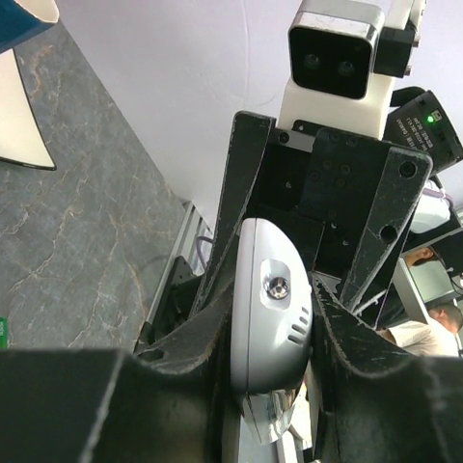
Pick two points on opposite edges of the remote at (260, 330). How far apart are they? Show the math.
True span ≈ 1.9 cm
Edge pixels: (231, 329), (309, 334)
Span in the image = √((309 - 231)² + (334 - 329)²) = 78 px
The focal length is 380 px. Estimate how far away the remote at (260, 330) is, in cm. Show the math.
Distance = focal length · true span / span in the image = 380 · 1.9 / 78 = 9.3 cm
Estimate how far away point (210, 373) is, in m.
0.069
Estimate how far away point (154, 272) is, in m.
0.543
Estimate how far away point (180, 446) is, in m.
0.060
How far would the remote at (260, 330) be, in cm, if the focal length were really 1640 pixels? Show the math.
Distance = focal length · true span / span in the image = 1640 · 1.9 / 78 = 39.9 cm
